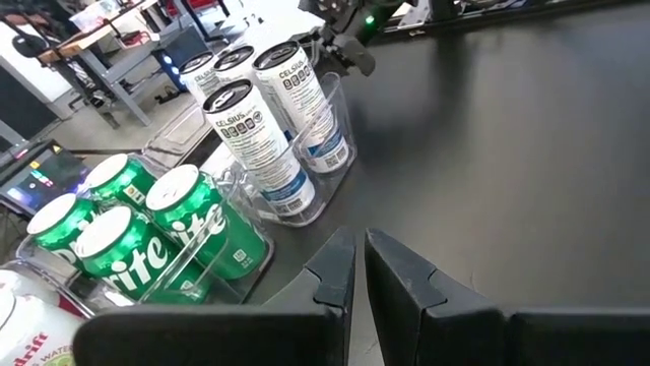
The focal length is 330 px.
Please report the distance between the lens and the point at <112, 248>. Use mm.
264 mm, roughly.

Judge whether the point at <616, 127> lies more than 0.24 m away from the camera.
yes

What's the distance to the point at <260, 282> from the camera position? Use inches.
Close to 13.9 in.

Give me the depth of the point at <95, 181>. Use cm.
That's 38.8 cm.

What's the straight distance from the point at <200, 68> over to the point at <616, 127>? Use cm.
Estimated: 46.3 cm.

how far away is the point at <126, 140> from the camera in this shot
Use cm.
Its depth is about 293.0 cm.

